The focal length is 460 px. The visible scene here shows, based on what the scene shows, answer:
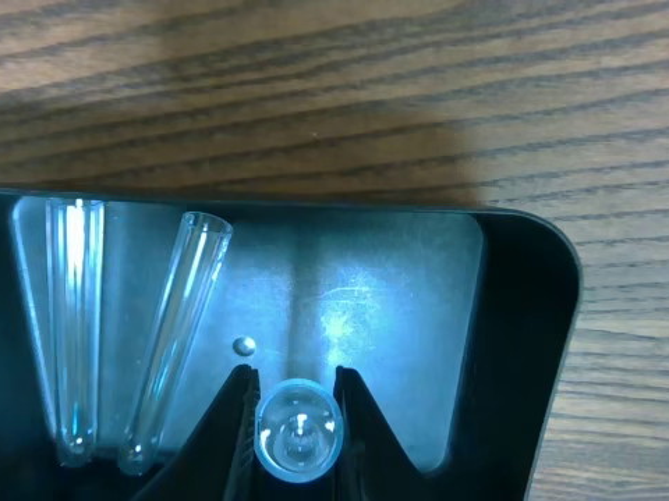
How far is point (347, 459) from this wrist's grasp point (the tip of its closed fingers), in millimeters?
28

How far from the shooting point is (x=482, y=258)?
159mm

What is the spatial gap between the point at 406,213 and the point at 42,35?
0.422ft

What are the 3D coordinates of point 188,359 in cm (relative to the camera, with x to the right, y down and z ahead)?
(-5.6, 4.2, 17.0)

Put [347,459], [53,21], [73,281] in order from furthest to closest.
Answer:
[73,281] → [53,21] → [347,459]

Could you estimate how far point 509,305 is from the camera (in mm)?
151

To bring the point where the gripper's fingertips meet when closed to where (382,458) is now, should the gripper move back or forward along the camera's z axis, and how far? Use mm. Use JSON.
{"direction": "back", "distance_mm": 30}

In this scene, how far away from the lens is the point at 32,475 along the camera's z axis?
16.7 cm

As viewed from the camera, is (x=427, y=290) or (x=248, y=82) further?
(x=427, y=290)

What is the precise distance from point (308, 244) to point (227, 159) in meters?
0.039

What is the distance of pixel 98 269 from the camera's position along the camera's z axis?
0.517 ft

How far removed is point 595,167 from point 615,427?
10.3 cm

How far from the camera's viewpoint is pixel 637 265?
163mm

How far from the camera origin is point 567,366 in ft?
0.573

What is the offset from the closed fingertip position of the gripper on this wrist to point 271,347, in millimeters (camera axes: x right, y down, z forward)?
(-16, 5, 70)

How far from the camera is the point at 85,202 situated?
0.491 feet

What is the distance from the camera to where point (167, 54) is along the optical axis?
0.450 feet

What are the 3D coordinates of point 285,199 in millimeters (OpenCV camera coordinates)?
(-17, -17, 151)

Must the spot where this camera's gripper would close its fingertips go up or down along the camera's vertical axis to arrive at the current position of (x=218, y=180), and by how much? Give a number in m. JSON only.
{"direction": "up", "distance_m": 0.055}

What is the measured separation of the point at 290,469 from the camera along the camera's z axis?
79 mm

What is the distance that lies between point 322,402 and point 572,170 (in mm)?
118

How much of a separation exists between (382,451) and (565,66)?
0.421 ft

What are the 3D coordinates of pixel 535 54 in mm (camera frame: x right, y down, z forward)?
(60, -58, 142)

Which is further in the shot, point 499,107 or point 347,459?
point 499,107

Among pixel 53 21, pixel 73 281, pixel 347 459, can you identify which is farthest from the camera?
pixel 73 281

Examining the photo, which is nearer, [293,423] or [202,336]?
[293,423]
